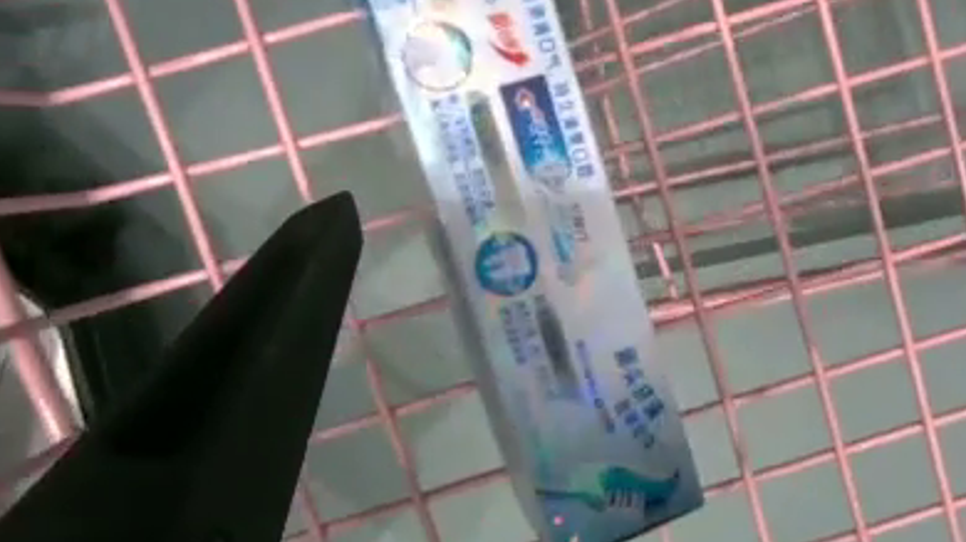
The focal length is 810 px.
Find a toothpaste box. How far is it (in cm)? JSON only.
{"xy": [521, 199], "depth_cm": 15.1}
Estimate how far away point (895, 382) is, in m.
0.847
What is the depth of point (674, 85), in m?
0.777
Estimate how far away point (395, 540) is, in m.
0.836
